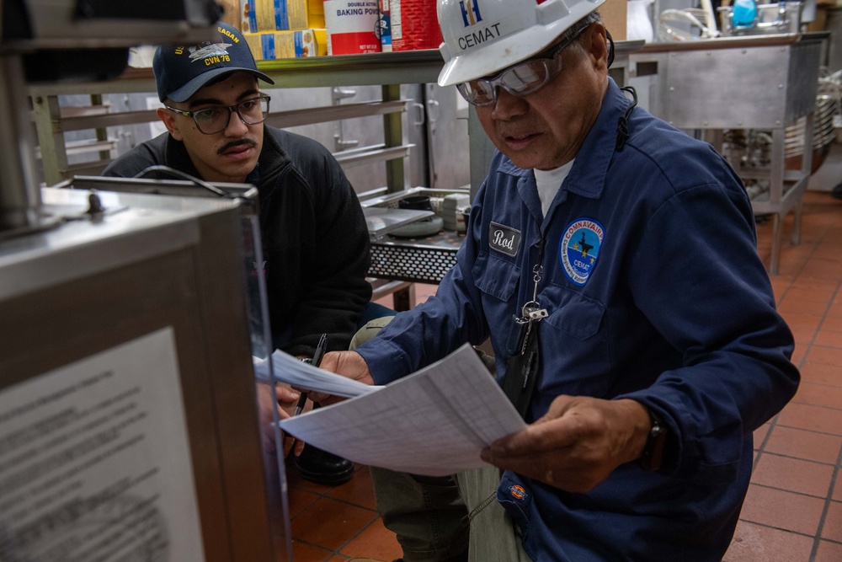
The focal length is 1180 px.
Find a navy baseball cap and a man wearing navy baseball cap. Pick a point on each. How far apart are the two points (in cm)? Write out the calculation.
Navy baseball cap: at (201, 63), depth ≈ 207.6 cm
Man wearing navy baseball cap: at (288, 202), depth ≈ 229.7 cm
Difference in the image plane ≈ 26.3 cm
Depth difference = 229.7 - 207.6 = 22.1 cm
Total distance = √(difference in the image plane² + depth difference²) = √(26.3² + 22.1²) = 34.4 cm
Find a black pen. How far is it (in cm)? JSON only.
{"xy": [314, 363], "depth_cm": 162.6}
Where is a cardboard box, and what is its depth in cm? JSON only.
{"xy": [287, 44], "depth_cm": 251.3}
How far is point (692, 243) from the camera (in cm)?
148.4
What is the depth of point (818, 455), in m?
2.493
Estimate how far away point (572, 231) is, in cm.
160.6
